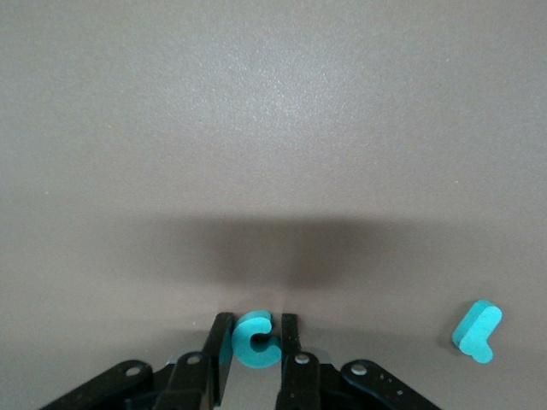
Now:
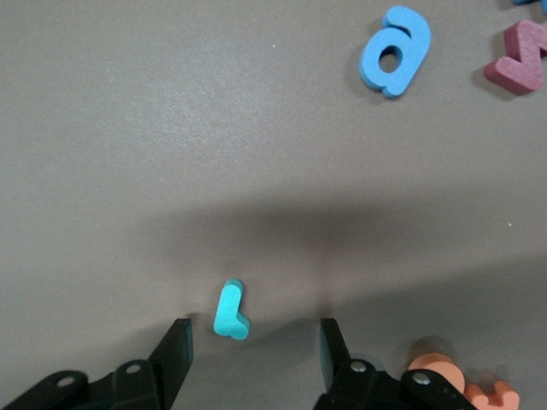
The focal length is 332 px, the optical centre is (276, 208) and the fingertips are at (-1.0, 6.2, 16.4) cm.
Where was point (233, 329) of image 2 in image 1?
[479, 350]
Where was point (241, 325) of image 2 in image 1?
[488, 348]
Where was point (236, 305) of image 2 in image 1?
[491, 328]
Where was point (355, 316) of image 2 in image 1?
out of view
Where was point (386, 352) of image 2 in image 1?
out of view
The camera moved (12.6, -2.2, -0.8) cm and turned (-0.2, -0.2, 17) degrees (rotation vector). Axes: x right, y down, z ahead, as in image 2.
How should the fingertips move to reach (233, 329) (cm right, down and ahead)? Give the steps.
In image 1: (479, 350)
Lens distortion: small
Without the rotation = (479, 350) rotated by (0.2, 0.2, -17) degrees = (513, 283)
Shift in x = 513 − 233 = 280 px
Pixels from centre = 513 − 276 = 237 px
Depth = (focal length × move right − pixels from centre × move ahead) ÷ shift = (332 × 12.6 − 237 × (-0.8)) ÷ 280 = (4183.2 − (-189.6)) ÷ 280 = 4372.8 ÷ 280 = 15.6 cm
Right of the camera = (x − centre x) × depth ÷ focal length = (233 − 276) × 15.6 ÷ 332 = -2.0 cm
Down from the camera = (y − centre y) × depth ÷ focal length = (329 − 208) × 15.6 ÷ 332 = 5.7 cm
Offset = (right, down, depth) − fingertips = (-2.0, 5.7, 15.6) − (-1.0, 6.2, 16.4) = (-1.0, -0.5, -0.8) cm
Between the fingers? yes
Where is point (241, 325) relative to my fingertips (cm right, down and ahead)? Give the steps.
In image 1: (488, 348)
Lens distortion: small
Without the rotation = (488, 348) rotated by (0.2, 0.2, -17) degrees = (521, 279)
Shift in x = 521 − 241 = 280 px
Pixels from centre = 521 − 276 = 245 px
Depth = (focal length × move right − pixels from centre × move ahead) ÷ shift = (332 × 12.6 − 245 × (-0.8)) ÷ 280 = (4183.2 − (-196)) ÷ 280 = 4379.2 ÷ 280 = 15.6 cm
Right of the camera = (x − centre x) × depth ÷ focal length = (241 − 276) × 15.6 ÷ 332 = -1.6 cm
Down from the camera = (y − centre y) × depth ÷ focal length = (325 − 208) × 15.6 ÷ 332 = 5.5 cm
Offset = (right, down, depth) − fingertips = (-1.6, 5.5, 15.6) − (-1.0, 6.2, 16.4) = (-0.6, -0.7, -0.8) cm
Between the fingers? yes
